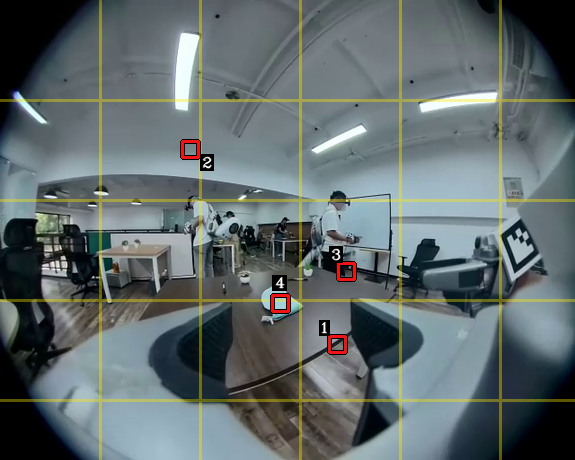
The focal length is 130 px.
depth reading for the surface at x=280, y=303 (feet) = 2
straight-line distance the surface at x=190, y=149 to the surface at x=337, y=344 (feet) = 12
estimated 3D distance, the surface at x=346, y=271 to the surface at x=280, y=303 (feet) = 10
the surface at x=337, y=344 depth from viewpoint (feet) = 1
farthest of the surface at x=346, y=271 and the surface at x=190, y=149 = surface at x=346, y=271
